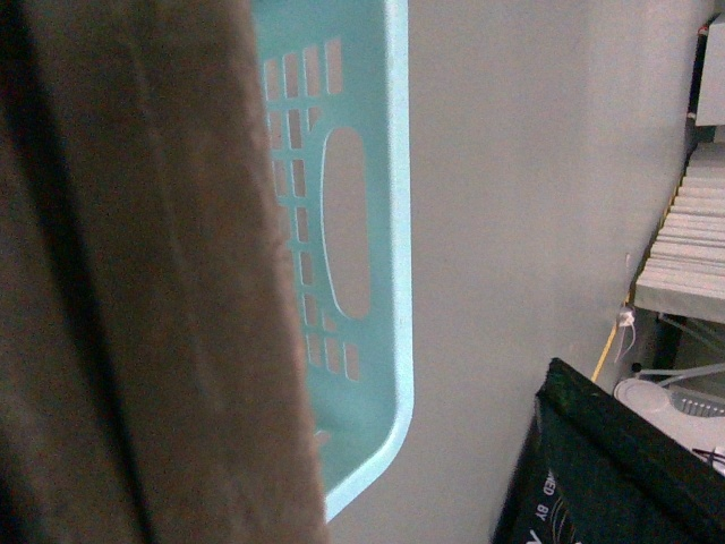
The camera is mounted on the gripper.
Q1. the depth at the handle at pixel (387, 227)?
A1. 8.8 inches

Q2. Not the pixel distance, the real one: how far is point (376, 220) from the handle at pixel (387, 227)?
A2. 0.3 inches

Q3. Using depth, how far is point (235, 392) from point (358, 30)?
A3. 6.9 inches

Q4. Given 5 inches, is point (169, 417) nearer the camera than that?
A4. Yes

